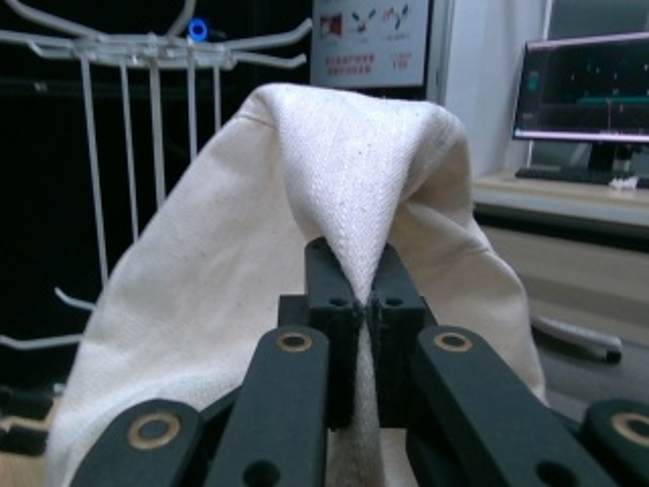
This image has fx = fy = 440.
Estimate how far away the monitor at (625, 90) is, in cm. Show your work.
Physical size ≈ 32.9 cm
Endpoints: (625, 35), (625, 143)
Size in pixels = 143 − 35 = 108 px
Distance from the camera = focal length × physical size / size in pixels = 440 × 32.9 / 108 = 134.0 cm
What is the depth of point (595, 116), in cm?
145.7
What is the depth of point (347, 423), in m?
0.08
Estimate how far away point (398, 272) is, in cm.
9.2
